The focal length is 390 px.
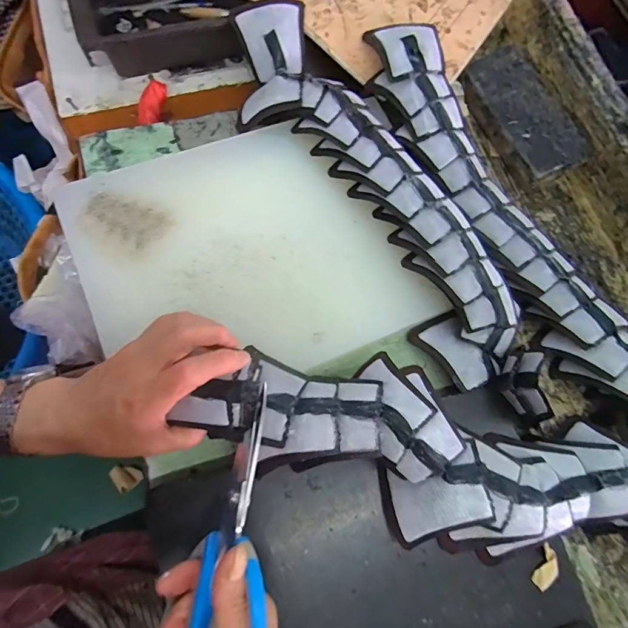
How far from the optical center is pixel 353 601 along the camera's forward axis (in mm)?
292

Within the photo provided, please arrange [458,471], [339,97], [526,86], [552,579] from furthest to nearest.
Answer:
[526,86] > [339,97] > [552,579] > [458,471]

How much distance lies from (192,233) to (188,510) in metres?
0.24

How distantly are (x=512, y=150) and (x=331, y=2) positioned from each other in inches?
10.07

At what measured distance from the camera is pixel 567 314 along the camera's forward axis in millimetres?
375

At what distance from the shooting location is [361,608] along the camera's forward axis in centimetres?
29.1

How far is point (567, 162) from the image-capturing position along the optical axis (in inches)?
16.77

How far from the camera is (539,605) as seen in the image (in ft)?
0.99

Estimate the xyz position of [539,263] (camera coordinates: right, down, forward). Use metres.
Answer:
(0.220, -0.049, 0.385)

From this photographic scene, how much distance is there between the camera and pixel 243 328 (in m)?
0.35

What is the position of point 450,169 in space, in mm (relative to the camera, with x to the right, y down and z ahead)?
(140, -148, 404)

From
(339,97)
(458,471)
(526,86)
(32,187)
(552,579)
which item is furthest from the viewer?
(32,187)

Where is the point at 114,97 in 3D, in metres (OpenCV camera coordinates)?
(-0.222, -0.241, 0.439)

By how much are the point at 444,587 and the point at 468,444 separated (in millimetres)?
114

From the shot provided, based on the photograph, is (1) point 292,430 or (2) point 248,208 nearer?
(1) point 292,430

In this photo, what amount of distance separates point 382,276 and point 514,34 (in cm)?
39.5

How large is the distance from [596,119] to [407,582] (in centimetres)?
49.0

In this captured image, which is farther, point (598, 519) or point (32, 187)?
point (32, 187)

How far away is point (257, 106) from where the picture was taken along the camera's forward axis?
1.342 feet

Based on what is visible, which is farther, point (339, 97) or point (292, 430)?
point (339, 97)

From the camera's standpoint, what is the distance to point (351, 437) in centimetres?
28.1

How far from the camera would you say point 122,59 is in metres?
0.42

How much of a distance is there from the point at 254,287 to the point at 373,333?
0.12 m
